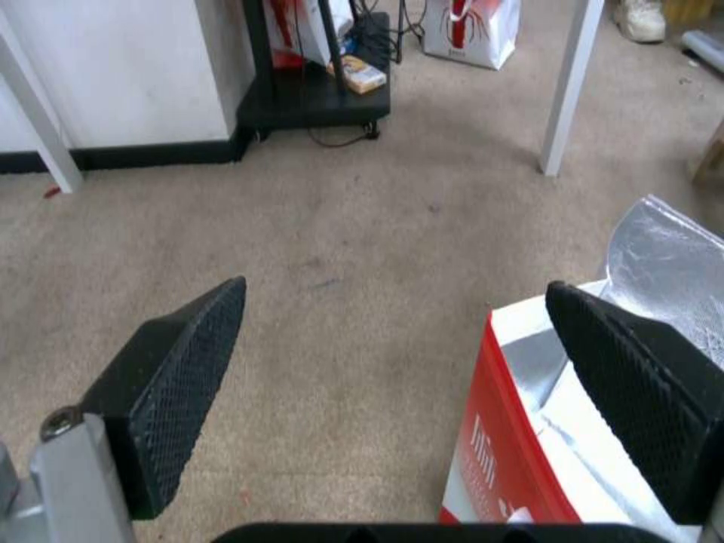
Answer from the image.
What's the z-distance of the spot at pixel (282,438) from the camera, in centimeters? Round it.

Roughly 51 centimeters.

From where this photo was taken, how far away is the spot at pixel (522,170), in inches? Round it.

Roughly 35 inches.

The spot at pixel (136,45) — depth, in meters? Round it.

Roughly 0.83 meters.

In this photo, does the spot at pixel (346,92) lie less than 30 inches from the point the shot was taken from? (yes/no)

No.

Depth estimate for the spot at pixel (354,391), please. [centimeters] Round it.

Roughly 55 centimeters.

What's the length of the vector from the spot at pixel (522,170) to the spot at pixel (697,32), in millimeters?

Roughly 893 millimeters.

